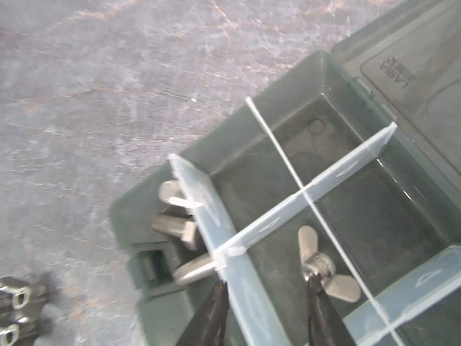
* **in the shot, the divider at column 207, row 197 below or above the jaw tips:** above
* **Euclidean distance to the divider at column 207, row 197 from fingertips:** 0.098 metres
